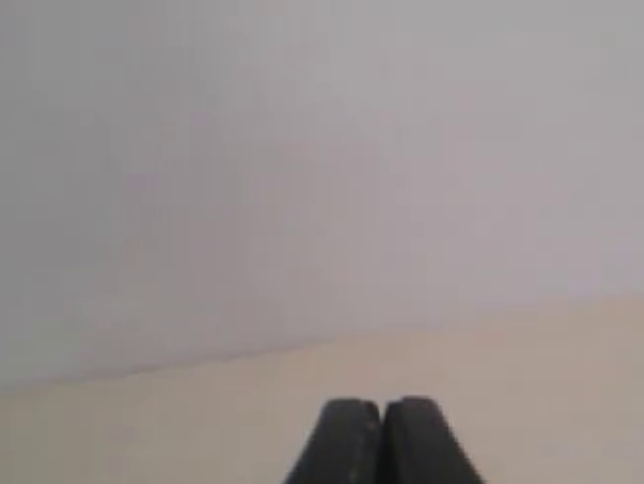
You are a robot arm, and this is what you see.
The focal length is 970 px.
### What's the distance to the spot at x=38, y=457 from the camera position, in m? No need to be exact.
0.64 m

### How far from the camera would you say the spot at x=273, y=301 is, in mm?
678 mm

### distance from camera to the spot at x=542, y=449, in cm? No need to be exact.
51 cm

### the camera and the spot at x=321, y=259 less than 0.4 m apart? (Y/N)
N

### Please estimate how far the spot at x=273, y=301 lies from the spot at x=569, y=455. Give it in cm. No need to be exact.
25 cm

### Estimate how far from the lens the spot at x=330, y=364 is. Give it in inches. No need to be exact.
26 in

